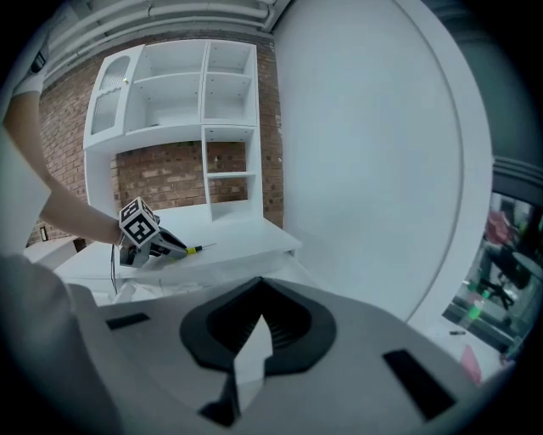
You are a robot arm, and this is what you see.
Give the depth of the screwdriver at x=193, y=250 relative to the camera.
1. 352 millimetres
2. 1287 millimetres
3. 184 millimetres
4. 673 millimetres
1.
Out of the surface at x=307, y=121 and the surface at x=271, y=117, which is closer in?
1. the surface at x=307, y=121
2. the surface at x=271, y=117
1.
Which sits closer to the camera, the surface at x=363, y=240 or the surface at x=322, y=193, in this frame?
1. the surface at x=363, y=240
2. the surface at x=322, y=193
1.
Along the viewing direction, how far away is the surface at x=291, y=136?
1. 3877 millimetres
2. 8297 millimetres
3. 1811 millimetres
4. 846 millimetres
4.
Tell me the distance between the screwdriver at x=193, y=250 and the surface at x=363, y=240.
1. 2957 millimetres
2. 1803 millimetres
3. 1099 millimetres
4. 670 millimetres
4.
